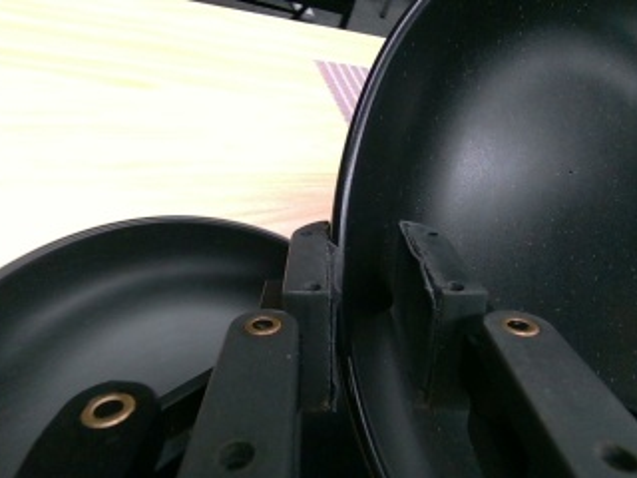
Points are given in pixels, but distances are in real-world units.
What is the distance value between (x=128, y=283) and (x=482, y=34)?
16.7 cm

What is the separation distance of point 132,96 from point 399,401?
271 mm

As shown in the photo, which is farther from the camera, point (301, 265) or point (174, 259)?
point (174, 259)

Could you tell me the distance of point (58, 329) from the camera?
17.3cm

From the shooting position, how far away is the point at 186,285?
199 mm

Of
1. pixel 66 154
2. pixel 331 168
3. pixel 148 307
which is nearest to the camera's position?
pixel 148 307

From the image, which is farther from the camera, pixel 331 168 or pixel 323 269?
pixel 331 168

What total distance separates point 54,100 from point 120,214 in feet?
0.295

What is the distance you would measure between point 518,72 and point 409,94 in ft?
0.174

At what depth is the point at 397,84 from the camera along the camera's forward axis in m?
0.118

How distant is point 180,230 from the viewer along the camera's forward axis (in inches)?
7.65

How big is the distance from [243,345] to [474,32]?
0.119 m

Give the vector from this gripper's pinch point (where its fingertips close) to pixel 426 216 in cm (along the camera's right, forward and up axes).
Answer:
(2.2, 2.3, 1.5)

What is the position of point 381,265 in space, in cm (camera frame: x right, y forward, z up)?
(1.7, 11.8, -0.7)

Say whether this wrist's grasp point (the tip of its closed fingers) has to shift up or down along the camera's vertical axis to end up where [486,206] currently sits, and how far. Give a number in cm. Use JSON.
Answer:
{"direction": "up", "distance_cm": 1.9}

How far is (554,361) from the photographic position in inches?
2.41

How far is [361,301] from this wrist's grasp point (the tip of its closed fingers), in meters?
0.011

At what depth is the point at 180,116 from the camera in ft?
0.972

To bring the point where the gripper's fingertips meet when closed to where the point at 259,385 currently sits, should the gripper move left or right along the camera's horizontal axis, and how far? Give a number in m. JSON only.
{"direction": "left", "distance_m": 0.020}

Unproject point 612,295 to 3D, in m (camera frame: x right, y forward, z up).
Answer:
(0.113, 0.162, -0.022)

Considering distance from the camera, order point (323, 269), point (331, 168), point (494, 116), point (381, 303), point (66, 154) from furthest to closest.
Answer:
point (331, 168), point (66, 154), point (494, 116), point (381, 303), point (323, 269)

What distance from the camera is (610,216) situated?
0.165 meters

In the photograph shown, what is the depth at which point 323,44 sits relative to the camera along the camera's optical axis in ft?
1.390

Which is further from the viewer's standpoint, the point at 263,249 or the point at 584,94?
the point at 263,249

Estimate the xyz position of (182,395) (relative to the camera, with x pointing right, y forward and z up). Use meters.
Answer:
(-0.021, 0.067, -0.024)

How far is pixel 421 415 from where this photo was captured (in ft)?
0.338
